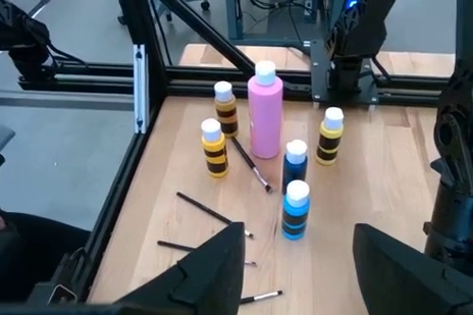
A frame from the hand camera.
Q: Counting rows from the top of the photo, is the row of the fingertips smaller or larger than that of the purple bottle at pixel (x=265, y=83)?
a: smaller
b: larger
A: b
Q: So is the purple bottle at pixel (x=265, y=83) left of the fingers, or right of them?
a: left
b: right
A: a
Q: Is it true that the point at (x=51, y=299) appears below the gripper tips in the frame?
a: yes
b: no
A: a
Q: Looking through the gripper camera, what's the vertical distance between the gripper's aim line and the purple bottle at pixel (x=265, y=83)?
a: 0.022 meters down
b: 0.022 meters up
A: b
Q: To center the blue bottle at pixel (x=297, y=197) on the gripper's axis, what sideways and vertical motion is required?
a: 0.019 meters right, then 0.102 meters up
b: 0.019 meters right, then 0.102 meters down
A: b
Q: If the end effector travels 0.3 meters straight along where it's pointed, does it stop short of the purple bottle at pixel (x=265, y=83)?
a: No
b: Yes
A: b
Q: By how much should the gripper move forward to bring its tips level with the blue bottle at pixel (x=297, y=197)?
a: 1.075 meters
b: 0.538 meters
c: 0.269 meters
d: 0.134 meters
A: c
